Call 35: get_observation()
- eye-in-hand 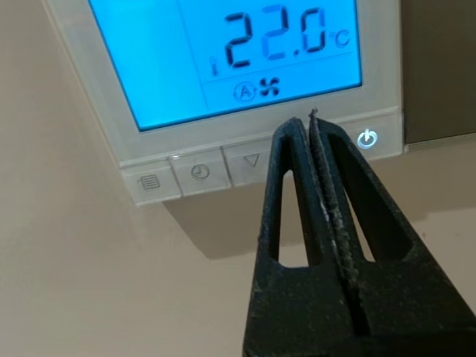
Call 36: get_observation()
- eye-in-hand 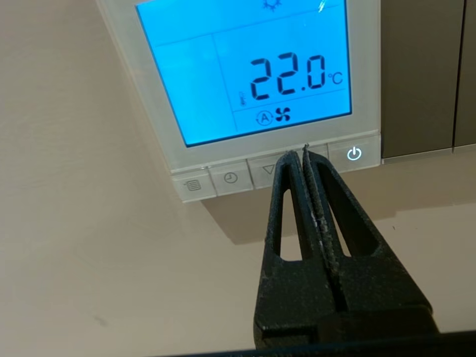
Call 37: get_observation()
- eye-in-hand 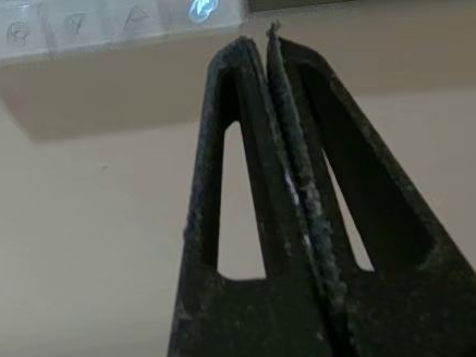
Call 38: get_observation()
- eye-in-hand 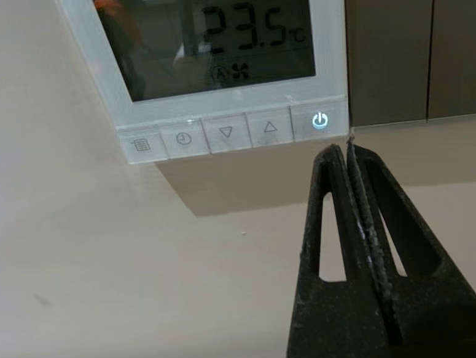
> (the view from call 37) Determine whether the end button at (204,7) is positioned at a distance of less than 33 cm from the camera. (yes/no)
yes
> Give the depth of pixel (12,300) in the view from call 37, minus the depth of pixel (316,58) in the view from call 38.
14.7 cm
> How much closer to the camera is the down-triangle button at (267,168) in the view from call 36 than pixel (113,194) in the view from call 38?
6.1 cm
